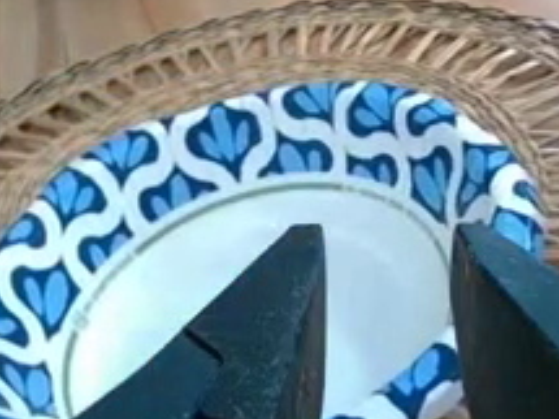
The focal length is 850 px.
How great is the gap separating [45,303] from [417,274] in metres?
0.120

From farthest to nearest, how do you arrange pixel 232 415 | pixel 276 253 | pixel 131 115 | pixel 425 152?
pixel 131 115 > pixel 425 152 > pixel 276 253 > pixel 232 415

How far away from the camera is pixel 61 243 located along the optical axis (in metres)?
0.284

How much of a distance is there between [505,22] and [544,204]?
14.7 centimetres

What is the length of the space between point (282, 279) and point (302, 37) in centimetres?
37.8

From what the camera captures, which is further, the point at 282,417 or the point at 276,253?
the point at 276,253

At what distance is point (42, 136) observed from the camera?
0.428 meters

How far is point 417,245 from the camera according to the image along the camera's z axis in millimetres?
292

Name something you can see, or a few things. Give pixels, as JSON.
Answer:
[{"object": "bowl", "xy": [253, 235]}]

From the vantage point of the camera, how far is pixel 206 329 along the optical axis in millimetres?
76

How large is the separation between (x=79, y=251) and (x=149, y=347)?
44 millimetres

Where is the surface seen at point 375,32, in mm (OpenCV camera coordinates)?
(51, -94, 437)

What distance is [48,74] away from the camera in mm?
498

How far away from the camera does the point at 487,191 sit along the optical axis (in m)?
0.276

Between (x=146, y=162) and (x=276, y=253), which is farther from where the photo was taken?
(x=146, y=162)

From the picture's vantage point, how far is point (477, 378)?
9.6 centimetres

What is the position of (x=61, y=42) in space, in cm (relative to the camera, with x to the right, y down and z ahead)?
(-13.9, -10.7, 53.5)

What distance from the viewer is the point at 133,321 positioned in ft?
0.909
